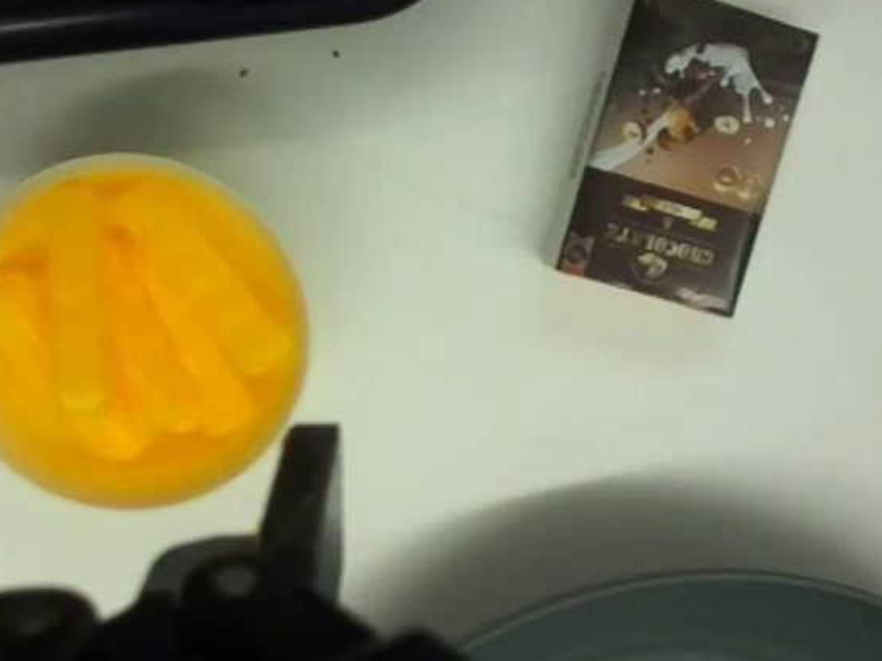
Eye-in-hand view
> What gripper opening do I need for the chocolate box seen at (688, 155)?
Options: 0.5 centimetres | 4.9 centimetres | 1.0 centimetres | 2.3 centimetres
4.9 centimetres
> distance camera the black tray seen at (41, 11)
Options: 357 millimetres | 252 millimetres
252 millimetres
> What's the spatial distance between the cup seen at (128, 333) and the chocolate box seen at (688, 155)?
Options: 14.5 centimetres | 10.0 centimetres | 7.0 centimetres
14.5 centimetres
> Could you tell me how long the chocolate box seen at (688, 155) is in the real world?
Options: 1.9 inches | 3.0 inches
3.0 inches
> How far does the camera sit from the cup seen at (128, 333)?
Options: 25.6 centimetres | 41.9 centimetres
25.6 centimetres
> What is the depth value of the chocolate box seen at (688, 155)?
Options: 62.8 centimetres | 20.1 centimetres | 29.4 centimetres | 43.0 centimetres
29.4 centimetres
